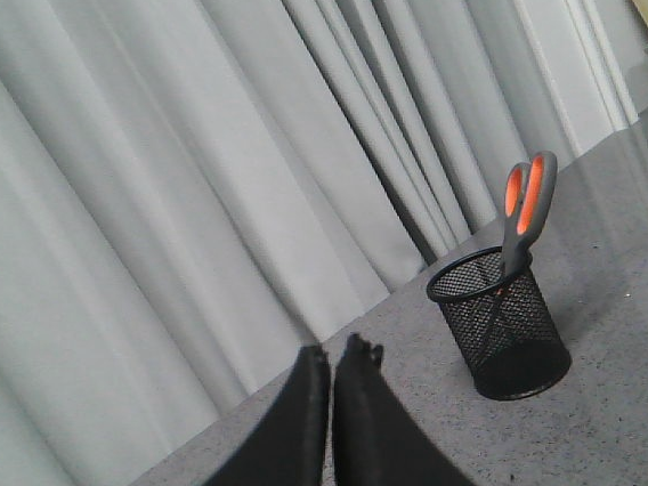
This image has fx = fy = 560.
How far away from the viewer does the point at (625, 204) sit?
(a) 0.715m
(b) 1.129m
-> (a) 0.715m
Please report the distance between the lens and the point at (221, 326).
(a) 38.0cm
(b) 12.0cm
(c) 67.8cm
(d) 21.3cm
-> (c) 67.8cm
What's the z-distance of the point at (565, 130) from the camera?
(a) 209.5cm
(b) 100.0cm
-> (b) 100.0cm
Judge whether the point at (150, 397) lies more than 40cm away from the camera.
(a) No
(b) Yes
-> (b) Yes
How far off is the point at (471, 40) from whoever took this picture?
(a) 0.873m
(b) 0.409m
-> (a) 0.873m
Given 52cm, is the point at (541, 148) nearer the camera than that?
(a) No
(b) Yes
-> (a) No
